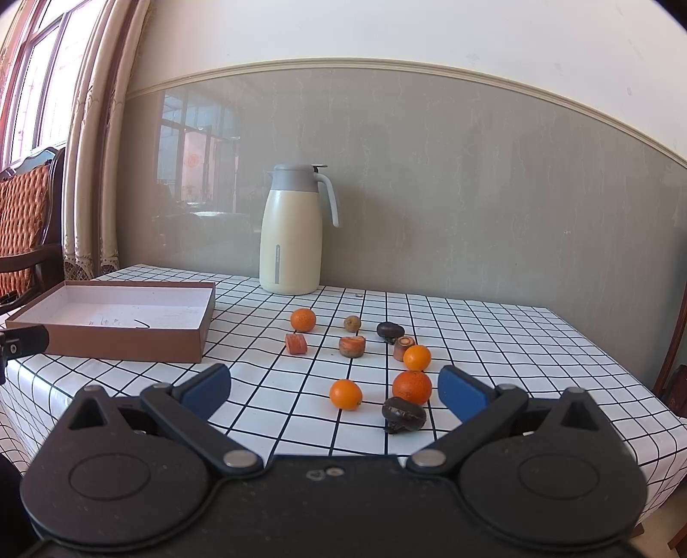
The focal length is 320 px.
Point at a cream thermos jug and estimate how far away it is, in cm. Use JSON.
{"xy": [292, 219], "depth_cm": 63.6}
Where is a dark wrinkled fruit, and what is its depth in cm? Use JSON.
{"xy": [404, 415], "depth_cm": 27.0}
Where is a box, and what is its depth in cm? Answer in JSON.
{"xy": [141, 310], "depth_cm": 50.2}
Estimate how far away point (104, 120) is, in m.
0.668
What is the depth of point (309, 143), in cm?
71.9
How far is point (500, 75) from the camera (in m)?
0.611
